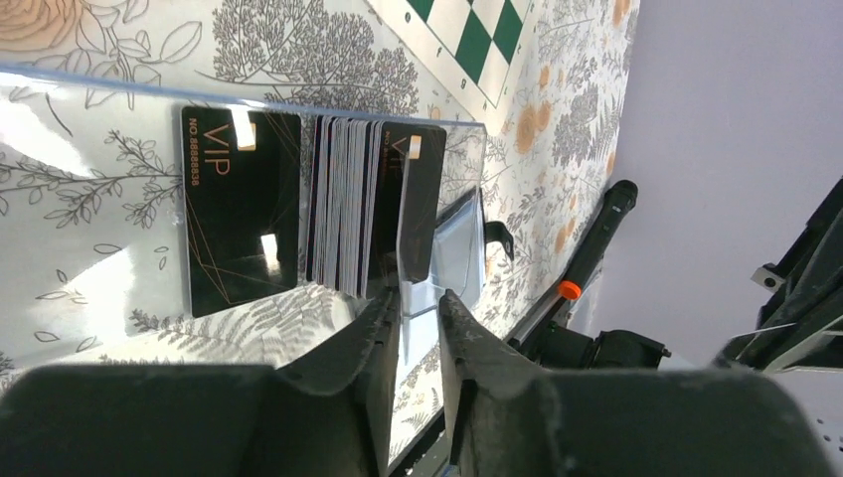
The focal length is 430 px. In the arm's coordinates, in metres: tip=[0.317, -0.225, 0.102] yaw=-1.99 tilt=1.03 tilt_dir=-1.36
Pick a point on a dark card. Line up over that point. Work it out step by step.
Dark card: at (241, 144)
Spot straight below the gripper: (268, 245)
Gap right in the image ≈ -0.008 m
Gap up in the image ≈ 0.047 m
Image right, in the arm's axes = (cos(yaw), sin(yaw)) = (cos(-1.99), sin(-1.99)) = (-0.407, -0.913)
Image up, in the arm's axes = (-sin(yaw), cos(yaw)) = (0.913, -0.407)
Move = gap right * image right + gap up * image up = -0.008 * (-0.407, -0.913) + 0.047 * (0.913, -0.407) = (0.046, -0.012) m
Target = tip + move = (0.317, -0.225) + (0.046, -0.012) = (0.363, -0.237) m
Distance to move = sqrt(0.046^2 + (-0.012)^2) = 0.048 m
Lined up before the move (within 0.02 m)? 0.048 >= 0.02, so no
